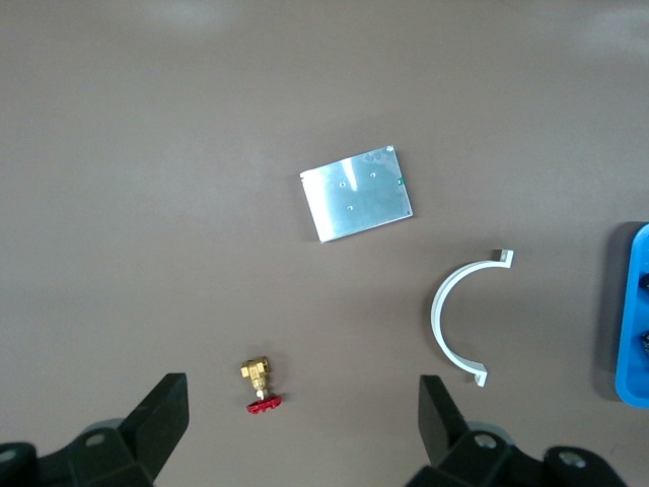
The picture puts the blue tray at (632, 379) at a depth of 56.0 centimetres.
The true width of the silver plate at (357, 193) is 12.9 centimetres.
